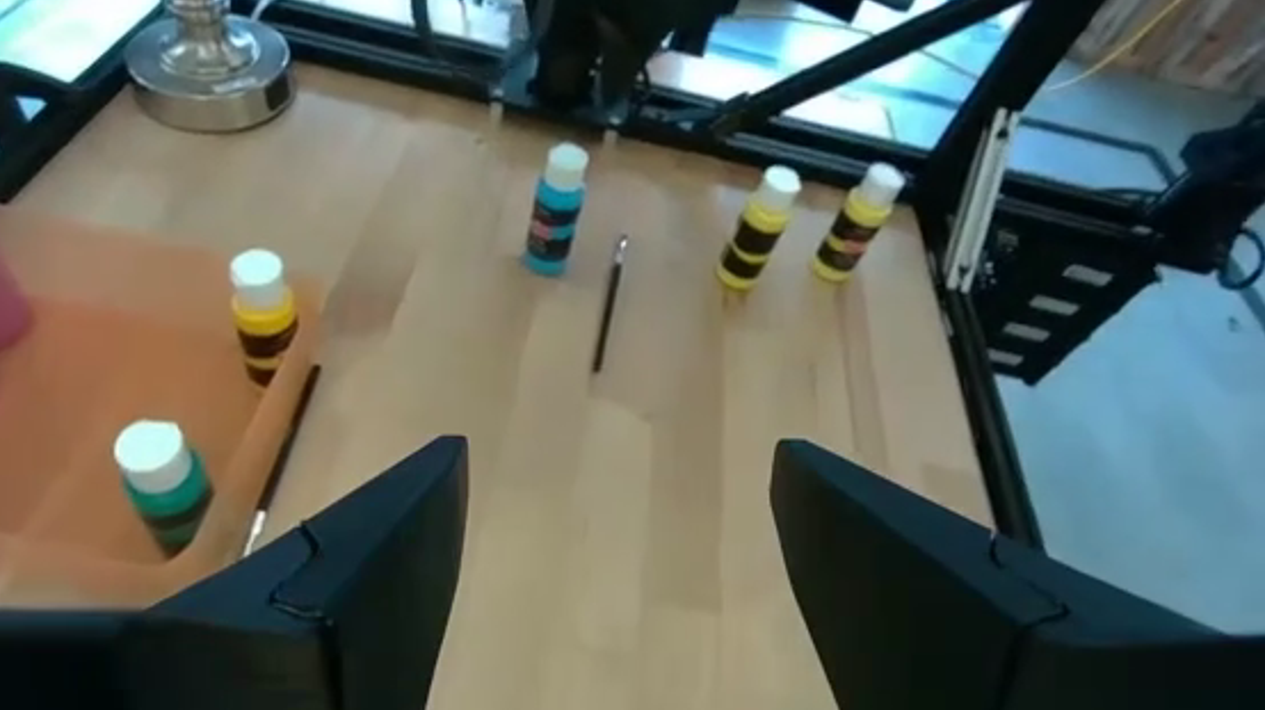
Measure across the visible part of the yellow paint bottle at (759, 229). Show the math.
Real size ≈ 10.0 cm
Edges: (731, 286), (789, 169)
Size in the image = √((789 - 731)² + (286 - 169)²) = 131 px
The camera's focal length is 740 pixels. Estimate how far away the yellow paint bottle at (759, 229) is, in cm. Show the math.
Depth = focal length × real size / size in the image = 740 × 10.0 / 131 = 56.5 cm
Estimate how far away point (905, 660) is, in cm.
7.3
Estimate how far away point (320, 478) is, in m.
0.43
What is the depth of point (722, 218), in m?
0.64
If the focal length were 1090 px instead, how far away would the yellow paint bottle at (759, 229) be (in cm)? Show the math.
Depth = focal length × real size / size in the image = 1090 × 10.0 / 131 = 83.2 cm
